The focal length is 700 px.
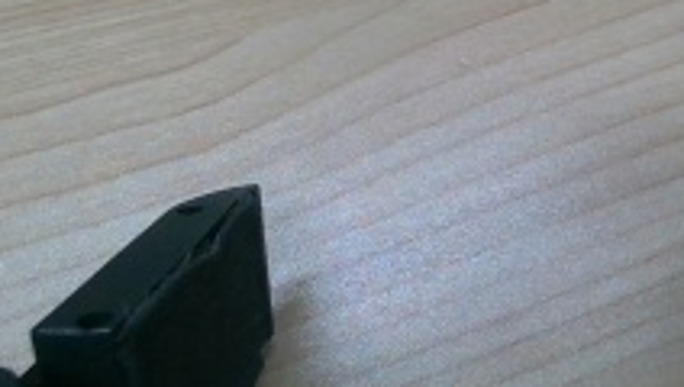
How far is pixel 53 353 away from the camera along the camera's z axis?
0.067 meters

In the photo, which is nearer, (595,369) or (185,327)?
(185,327)

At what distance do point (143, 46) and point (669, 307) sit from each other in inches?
4.07

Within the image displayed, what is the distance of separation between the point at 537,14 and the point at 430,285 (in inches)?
2.27

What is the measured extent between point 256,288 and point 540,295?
4.2 cm

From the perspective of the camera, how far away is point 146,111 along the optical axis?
0.427 ft

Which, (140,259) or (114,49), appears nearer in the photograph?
(140,259)

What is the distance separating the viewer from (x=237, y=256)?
0.086 m

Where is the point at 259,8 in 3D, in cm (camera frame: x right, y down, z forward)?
(-1.5, -3.5, 13.8)

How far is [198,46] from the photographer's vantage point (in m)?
0.136

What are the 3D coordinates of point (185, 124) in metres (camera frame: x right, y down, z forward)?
(-0.026, -0.012, 0.128)

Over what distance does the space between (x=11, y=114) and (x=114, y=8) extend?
27 millimetres

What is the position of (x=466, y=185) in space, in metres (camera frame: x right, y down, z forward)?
(0.021, -0.001, 0.114)

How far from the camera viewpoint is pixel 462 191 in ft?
0.373

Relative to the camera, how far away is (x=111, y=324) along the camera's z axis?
0.219ft

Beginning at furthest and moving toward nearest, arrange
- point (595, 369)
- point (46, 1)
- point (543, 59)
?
point (46, 1) > point (543, 59) > point (595, 369)

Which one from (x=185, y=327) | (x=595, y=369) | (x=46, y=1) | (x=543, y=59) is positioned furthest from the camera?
(x=46, y=1)

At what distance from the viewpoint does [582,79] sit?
0.395 ft

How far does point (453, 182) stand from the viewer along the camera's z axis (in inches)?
4.52

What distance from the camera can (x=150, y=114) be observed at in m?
0.130

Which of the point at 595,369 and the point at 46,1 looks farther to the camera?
the point at 46,1
